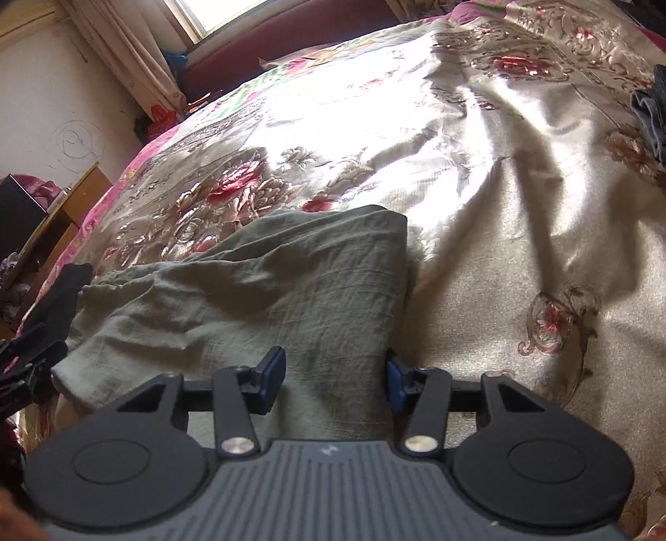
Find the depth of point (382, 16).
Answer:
56.5in.
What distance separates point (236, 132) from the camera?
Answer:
22.3in.
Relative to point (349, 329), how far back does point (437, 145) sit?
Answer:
5.1in.
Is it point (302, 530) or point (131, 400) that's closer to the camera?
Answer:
Point (302, 530).
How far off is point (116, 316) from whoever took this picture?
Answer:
9.5in.
